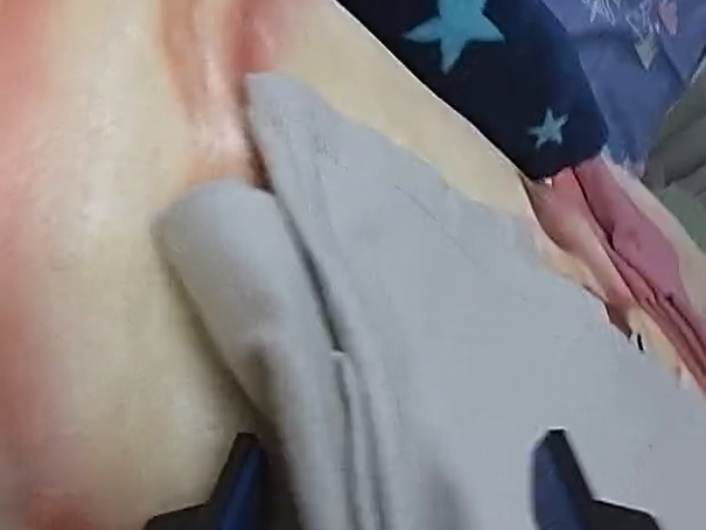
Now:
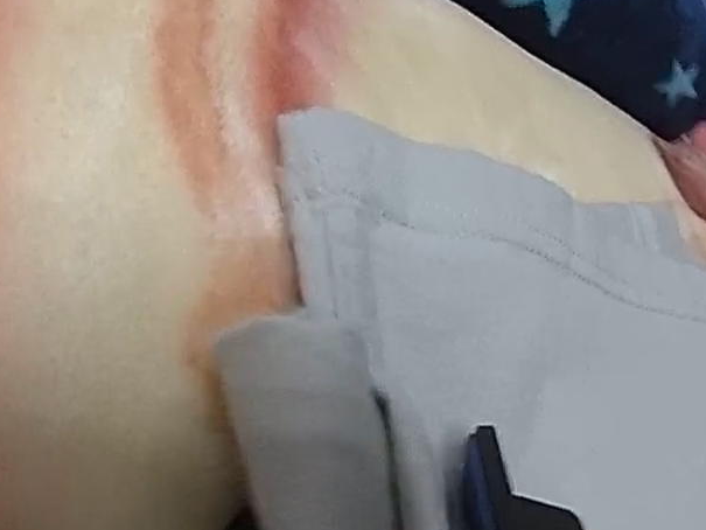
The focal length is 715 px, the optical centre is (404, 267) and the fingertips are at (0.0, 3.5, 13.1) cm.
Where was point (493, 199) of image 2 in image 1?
[393, 168]
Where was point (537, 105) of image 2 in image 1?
[425, 121]
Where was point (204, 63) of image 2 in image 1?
[193, 24]
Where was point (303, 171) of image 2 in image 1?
[268, 106]
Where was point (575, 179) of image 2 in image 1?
[452, 177]
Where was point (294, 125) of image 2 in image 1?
[258, 79]
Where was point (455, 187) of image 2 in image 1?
[368, 151]
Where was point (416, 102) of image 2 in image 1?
[337, 92]
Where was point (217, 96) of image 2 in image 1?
[202, 50]
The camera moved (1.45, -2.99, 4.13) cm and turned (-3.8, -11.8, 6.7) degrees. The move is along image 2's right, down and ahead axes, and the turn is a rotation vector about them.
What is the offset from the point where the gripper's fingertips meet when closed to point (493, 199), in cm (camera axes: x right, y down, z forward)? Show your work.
Same point in image 1: (393, 168)
Lens distortion: small
With the camera's turn undone = (393, 168) rotated by (3.8, 11.8, -6.7) degrees = (528, 110)
Disparity in y = 110 - 199 = -89 px
Pixels from centre = 110 - 267 = -157 px
Depth = (focal length * move down - pixels from centre * move ahead) / disparity = (715 * (-2.99) - (-157) * 4.13) / (-89) = (-2137.85 - (-648.41)) / (-89) = -1489.44 / (-89) = 16.7 cm
Right of the camera = (x - centre x) * depth / focal length = (493 - 404) * 16.7 / 715 = 2.1 cm
Down from the camera = (y - centre y) * depth / focal length = (199 - 267) * 16.7 / 715 = -1.6 cm
Offset = (right, down, depth) - fingertips = (2.1, -1.6, 16.7) - (0.0, 3.5, 13.1) = (2.1, -5.1, 3.6) cm
Would the fingertips close on that exact spot? no
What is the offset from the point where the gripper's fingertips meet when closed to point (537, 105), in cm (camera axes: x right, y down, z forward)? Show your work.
Same point in image 1: (425, 121)
Lens distortion: small
With the camera's turn undone = (425, 121) rotated by (3.8, 11.8, -6.7) degrees = (556, 56)
Disparity in y = 56 - 105 = -49 px
Pixels from centre = 56 - 267 = -211 px
Depth = (focal length * move down - pixels from centre * move ahead) / disparity = (715 * (-2.99) - (-211) * 4.13) / (-49) = (-2137.85 - (-871.43)) / (-49) = -1266.42 / (-49) = 25.8 cm
Right of the camera ≈ 5.0 cm
Down from the camera ≈ -6.0 cm
Offset = (right, down, depth) - fingertips = (5.0, -6.0, 25.8) - (0.0, 3.5, 13.1) = (5.0, -9.5, 12.7) cm
Would the fingertips close on that exact spot? no
